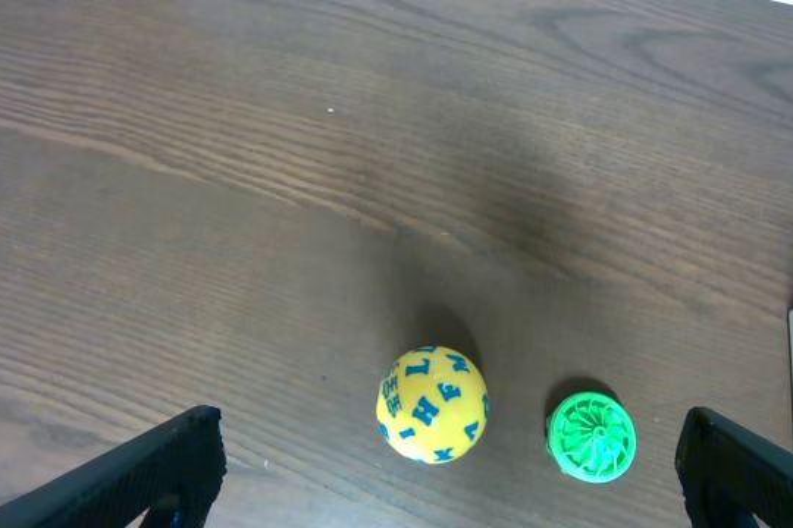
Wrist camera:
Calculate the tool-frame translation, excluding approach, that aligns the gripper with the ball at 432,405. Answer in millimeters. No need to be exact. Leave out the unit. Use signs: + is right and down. (-6, 105)
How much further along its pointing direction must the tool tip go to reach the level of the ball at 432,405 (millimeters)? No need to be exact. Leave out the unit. 122
